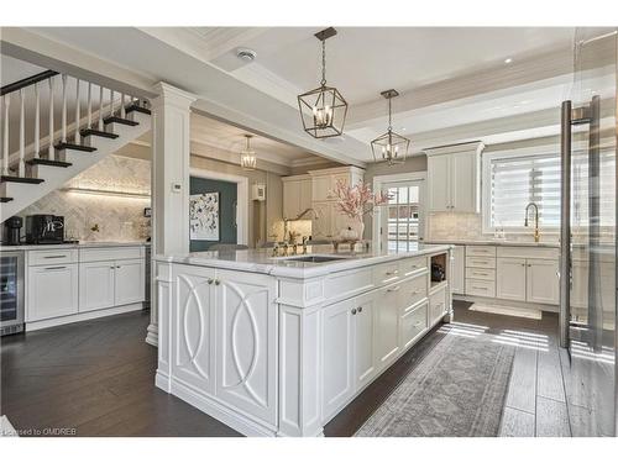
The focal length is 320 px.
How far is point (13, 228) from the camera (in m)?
3.709
